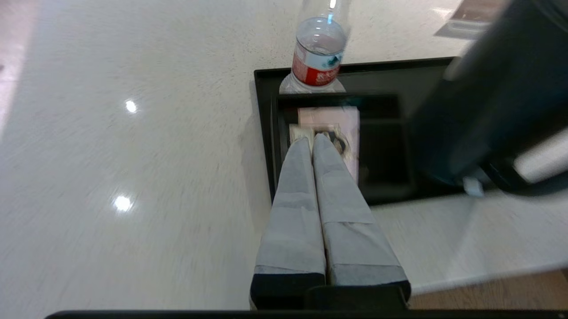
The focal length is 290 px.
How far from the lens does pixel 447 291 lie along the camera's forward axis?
358 millimetres

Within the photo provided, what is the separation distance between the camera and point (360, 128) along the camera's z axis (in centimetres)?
35.0

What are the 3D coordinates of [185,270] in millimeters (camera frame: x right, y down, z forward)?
(-116, 124, 344)

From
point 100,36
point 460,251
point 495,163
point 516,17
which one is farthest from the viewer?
point 100,36

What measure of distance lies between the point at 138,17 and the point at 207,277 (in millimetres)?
459

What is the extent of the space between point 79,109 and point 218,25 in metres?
0.263

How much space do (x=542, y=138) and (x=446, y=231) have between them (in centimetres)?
16.1

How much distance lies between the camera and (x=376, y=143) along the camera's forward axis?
34.7 centimetres

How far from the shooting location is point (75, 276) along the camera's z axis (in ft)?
1.097

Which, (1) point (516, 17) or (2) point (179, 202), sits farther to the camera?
(2) point (179, 202)

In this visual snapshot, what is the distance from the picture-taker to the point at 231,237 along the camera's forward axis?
14.23 inches

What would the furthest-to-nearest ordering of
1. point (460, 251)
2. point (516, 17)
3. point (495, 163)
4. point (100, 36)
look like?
point (100, 36)
point (460, 251)
point (495, 163)
point (516, 17)

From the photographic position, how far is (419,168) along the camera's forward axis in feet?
1.330

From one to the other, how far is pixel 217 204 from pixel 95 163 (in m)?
0.177

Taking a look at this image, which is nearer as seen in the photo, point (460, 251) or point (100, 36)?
point (460, 251)

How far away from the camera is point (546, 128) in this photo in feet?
0.846

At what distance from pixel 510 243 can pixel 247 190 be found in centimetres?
35.6

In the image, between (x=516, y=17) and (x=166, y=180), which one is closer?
(x=516, y=17)

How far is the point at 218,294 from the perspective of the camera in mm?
336

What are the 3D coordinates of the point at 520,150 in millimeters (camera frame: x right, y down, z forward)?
(243, -17, 294)

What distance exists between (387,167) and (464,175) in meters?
0.107

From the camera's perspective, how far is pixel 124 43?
18.91 inches

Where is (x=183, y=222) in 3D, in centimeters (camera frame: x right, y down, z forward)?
(-12.6, 7.1, 36.5)
